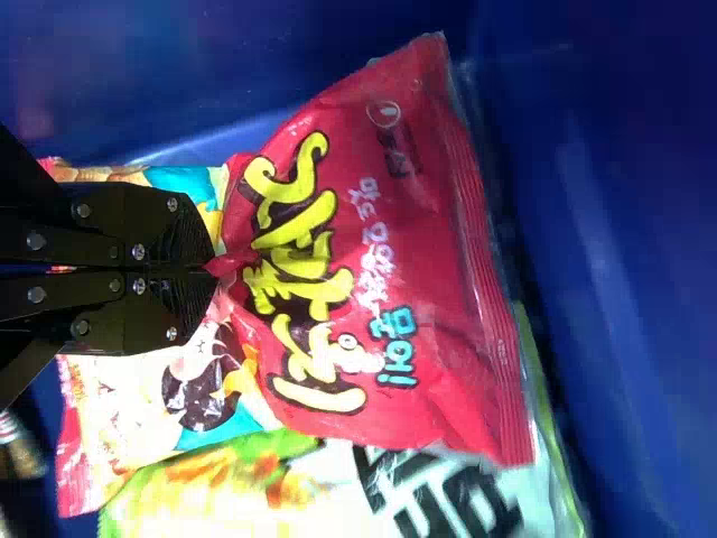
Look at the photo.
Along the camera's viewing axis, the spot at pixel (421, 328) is 16.0 centimetres out.
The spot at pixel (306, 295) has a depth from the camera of 16.5 centimetres.
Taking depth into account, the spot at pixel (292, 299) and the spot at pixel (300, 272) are 1.0 centimetres apart.
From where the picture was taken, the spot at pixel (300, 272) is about 16.5 centimetres away.
